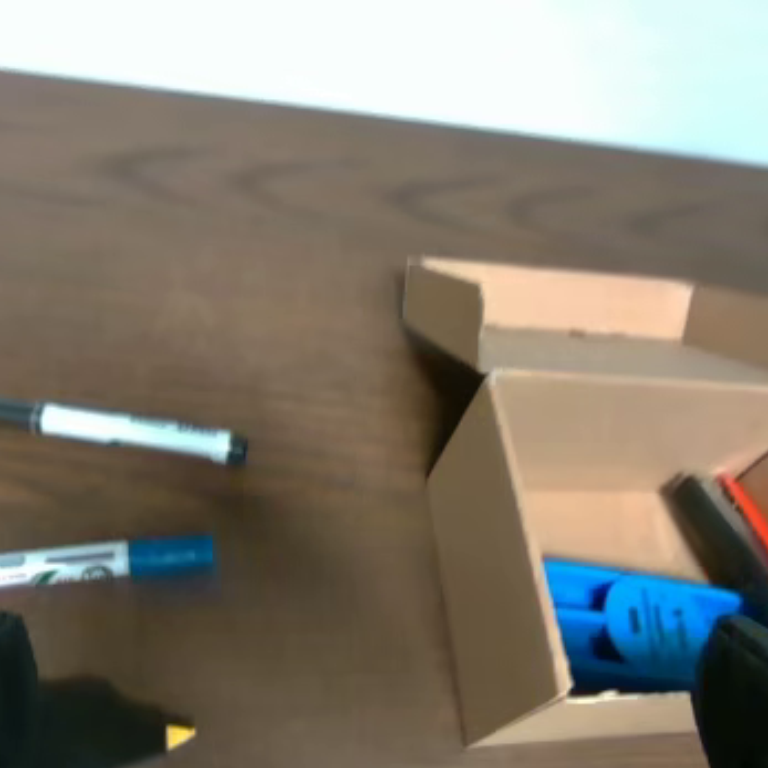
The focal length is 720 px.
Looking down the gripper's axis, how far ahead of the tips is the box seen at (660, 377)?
Looks like 9 in.

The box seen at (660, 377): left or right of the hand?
Right, judging by the image.

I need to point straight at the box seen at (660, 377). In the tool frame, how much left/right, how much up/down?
Move 6 in right and 3 in down.

